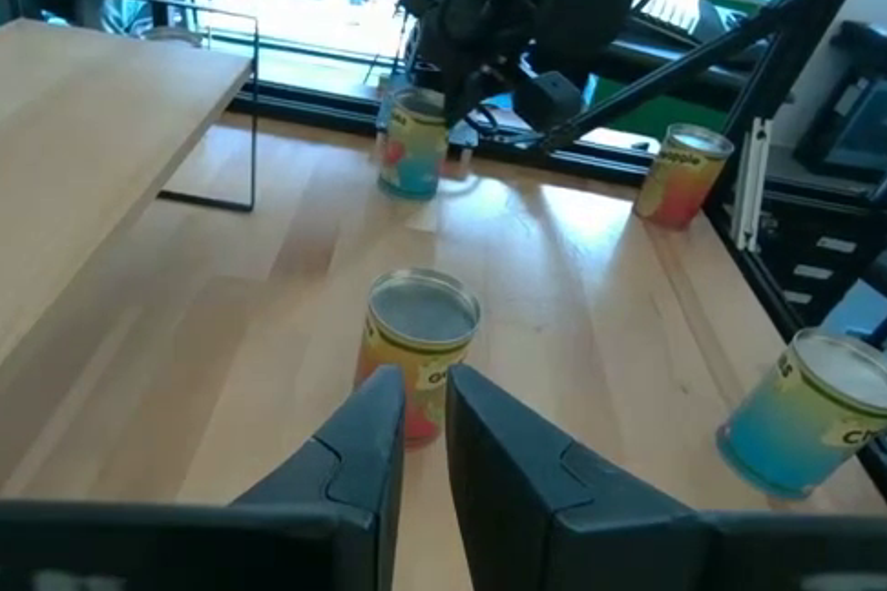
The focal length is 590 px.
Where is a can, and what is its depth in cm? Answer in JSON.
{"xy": [833, 393], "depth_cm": 34.6}
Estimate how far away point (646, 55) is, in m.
0.980
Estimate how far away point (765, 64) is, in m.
0.633
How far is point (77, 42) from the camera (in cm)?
45.4
